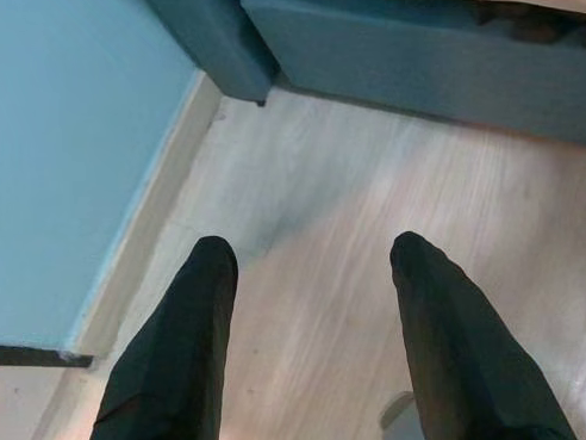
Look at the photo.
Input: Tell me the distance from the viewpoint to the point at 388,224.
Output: ~62.1 centimeters
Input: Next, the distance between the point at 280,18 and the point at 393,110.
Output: ~22.5 centimeters
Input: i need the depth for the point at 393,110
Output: ~65.4 centimeters
